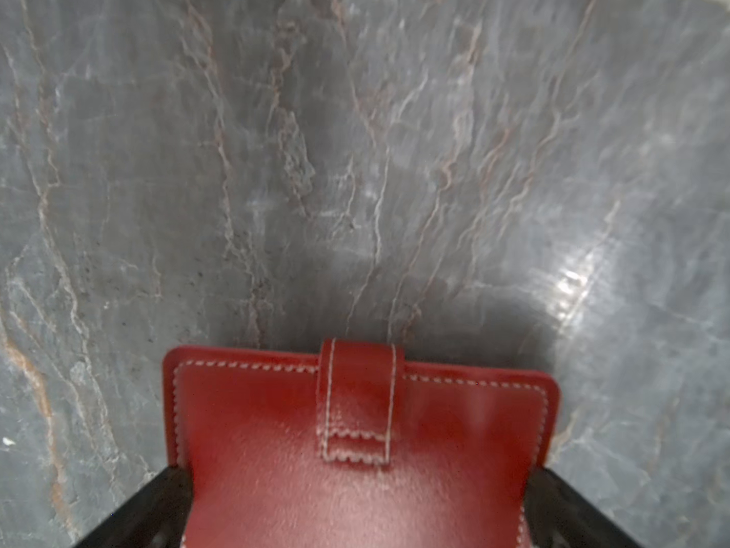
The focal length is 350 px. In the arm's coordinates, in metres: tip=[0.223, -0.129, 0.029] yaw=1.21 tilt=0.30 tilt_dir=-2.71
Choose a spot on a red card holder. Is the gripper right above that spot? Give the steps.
Red card holder: at (358, 458)
Spot straight below the gripper: (355, 483)
Gap right in the image ~ 0.001 m
Gap up in the image ~ 0.009 m
Image right, in the arm's axes = (cos(yaw), sin(yaw)) = (cos(1.21), sin(1.21)) = (0.353, 0.936)
Image up, in the arm's axes = (-sin(yaw), cos(yaw)) = (-0.936, 0.353)
Move = gap right * image right + gap up * image up = 0.001 * (0.353, 0.936) + 0.009 * (-0.936, 0.353) = (-0.008, 0.004) m
Target = tip + move = (0.223, -0.129) + (-0.008, 0.004) = (0.215, -0.125) m
Length of the move = sqrt((-0.008)**2 + 0.004**2) = 0.009 m
Lined up (within 0.02 m)? 0.009 < 0.02, so yes
